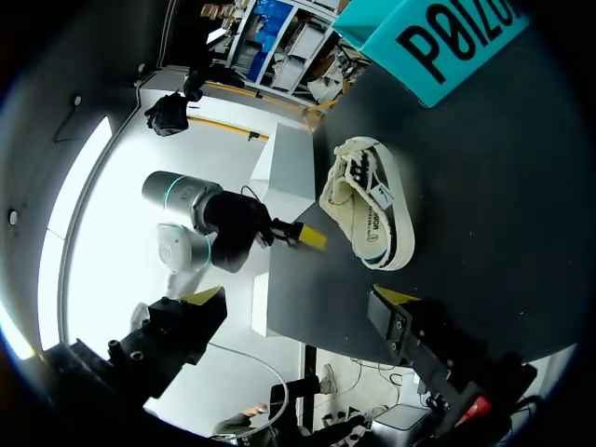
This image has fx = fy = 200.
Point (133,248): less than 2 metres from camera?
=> yes
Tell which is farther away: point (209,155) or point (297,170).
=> point (209,155)
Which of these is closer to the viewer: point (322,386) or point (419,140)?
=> point (419,140)
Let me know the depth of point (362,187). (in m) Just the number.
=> 0.242
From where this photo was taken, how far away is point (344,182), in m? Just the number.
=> 0.284
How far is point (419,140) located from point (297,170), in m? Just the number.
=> 0.373
